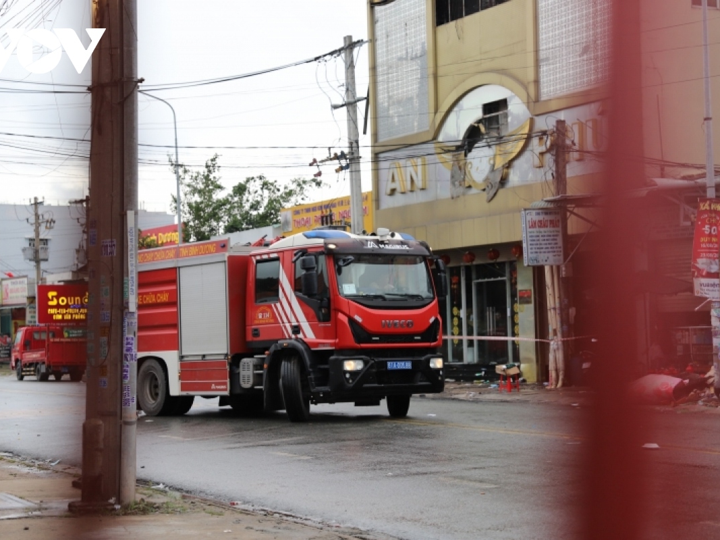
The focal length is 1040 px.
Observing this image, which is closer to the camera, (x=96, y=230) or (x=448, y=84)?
(x=96, y=230)

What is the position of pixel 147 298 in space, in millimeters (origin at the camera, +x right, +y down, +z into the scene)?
(-3824, 504, 18679)

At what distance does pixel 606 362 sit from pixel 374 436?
1229cm

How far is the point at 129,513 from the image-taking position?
802 cm

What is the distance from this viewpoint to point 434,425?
581 inches

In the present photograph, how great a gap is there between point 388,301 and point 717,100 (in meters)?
12.8

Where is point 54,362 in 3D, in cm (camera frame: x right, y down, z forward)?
(-1019, 308, 3464)

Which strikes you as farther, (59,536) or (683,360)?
(59,536)

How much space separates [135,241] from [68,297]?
2375 mm

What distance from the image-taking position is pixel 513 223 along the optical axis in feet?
75.4

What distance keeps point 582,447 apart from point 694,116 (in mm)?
575

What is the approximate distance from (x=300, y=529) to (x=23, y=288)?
2170 inches

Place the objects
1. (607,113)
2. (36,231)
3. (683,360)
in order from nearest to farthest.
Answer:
(607,113), (683,360), (36,231)

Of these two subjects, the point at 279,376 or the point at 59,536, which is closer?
the point at 59,536

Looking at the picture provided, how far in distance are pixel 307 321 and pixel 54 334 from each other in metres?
20.4

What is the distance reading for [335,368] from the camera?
14864mm

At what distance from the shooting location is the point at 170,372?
17982 mm

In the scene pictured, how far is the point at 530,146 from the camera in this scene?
1550 centimetres

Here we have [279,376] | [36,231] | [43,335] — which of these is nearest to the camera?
[279,376]

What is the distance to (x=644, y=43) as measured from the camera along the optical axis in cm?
148

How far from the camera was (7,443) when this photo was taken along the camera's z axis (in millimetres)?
15242

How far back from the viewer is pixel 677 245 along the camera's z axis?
7.77ft

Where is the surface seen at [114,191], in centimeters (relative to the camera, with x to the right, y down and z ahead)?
(-181, -58, 763)
